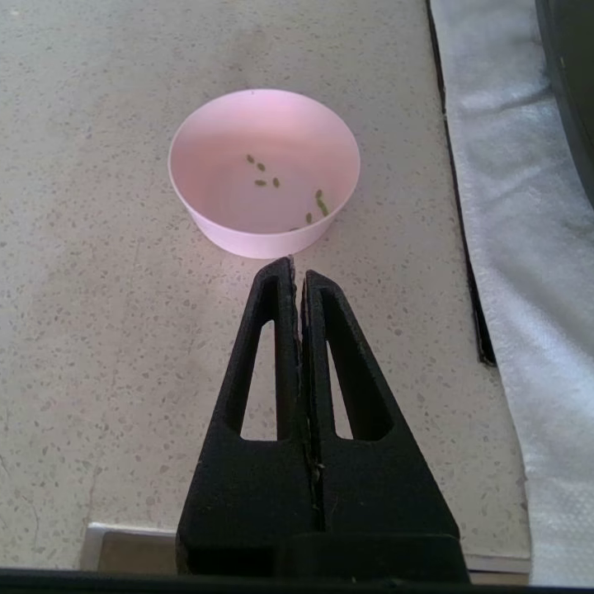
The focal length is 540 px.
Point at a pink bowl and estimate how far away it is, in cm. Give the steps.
Pixel: (261, 151)
Edge pixels: (191, 114), (331, 221)
Size in the image = √((331 - 191)² + (221 - 114)²) = 176 px
Real size ≈ 11.4 cm
Distance = focal length × real size / size in the image = 540 × 11.4 / 176 = 35.0 cm
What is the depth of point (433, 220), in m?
0.361
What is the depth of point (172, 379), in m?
0.304
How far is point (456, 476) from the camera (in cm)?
27.9
